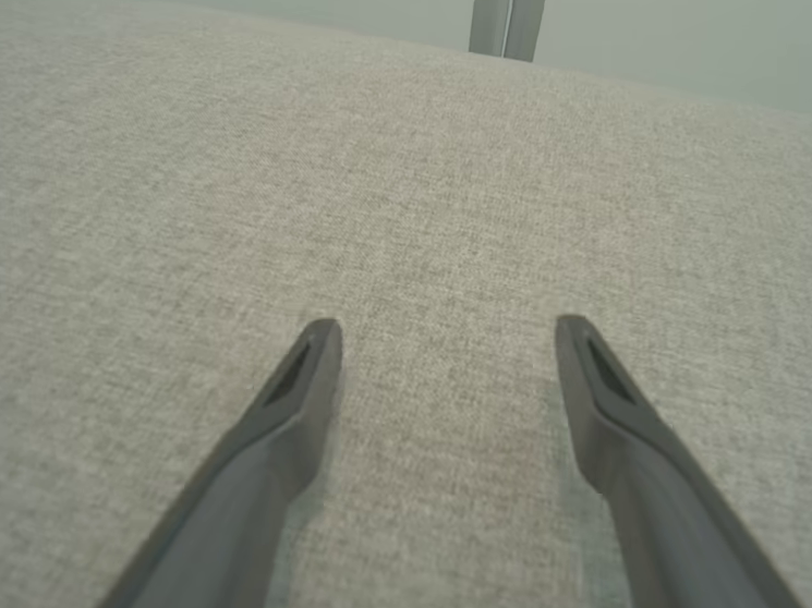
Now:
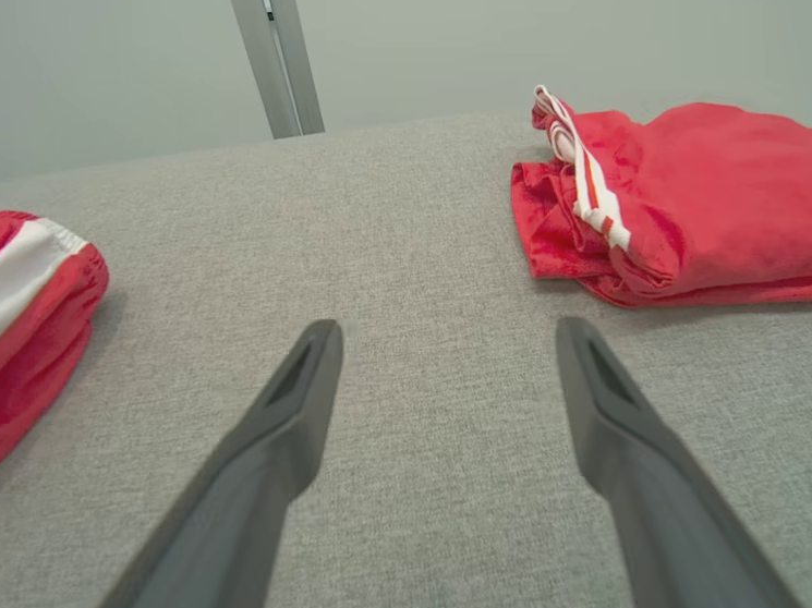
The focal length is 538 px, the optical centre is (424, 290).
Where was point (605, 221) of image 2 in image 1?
out of view
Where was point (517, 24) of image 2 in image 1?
out of view
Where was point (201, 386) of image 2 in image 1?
[328, 602]
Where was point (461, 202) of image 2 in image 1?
out of view
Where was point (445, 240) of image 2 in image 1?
out of view
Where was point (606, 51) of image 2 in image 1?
out of view
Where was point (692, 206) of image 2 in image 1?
out of view
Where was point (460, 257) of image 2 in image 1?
out of view
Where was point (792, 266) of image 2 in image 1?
out of view
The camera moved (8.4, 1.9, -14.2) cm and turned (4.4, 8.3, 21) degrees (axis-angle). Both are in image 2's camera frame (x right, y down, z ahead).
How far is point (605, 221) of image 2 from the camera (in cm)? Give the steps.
Same point in image 1: out of view, so can't triangulate
Depth by eye ≈ 19.9 cm
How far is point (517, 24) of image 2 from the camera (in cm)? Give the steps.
Same point in image 1: out of view, so can't triangulate
Depth by eye ≈ 69.2 cm
